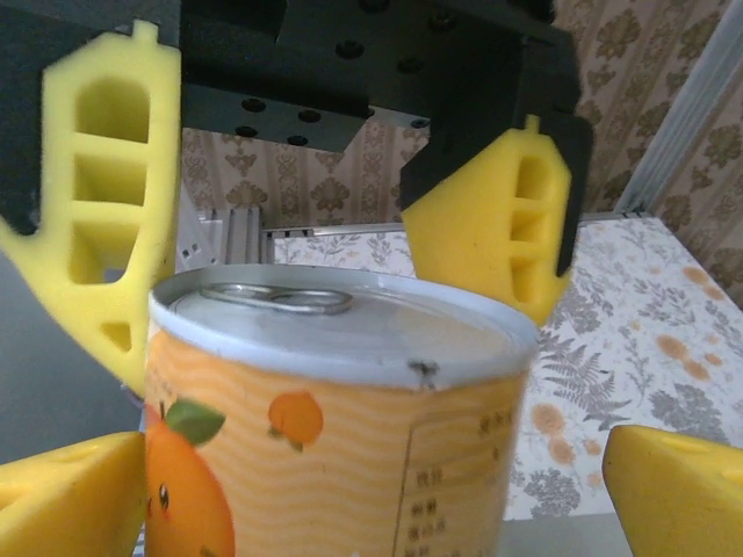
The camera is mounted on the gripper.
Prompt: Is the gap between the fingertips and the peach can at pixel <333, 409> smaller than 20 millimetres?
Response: no

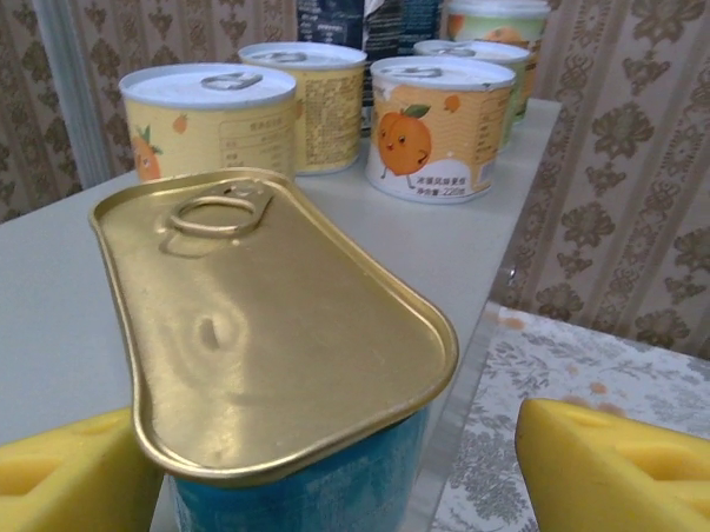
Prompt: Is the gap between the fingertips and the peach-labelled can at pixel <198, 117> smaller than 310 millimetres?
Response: yes

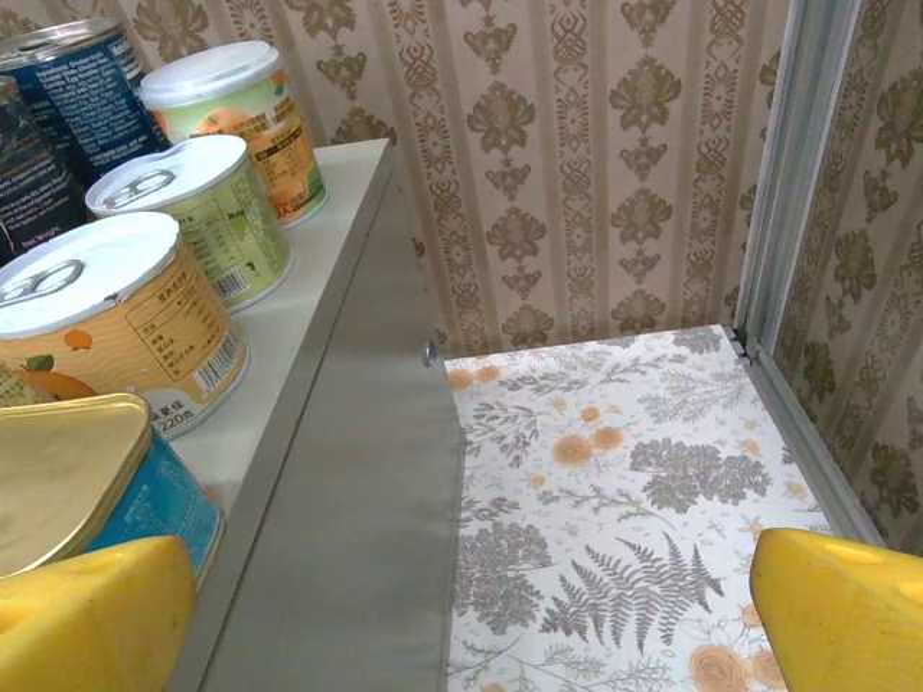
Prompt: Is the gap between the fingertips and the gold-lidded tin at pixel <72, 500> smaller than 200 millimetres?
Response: yes

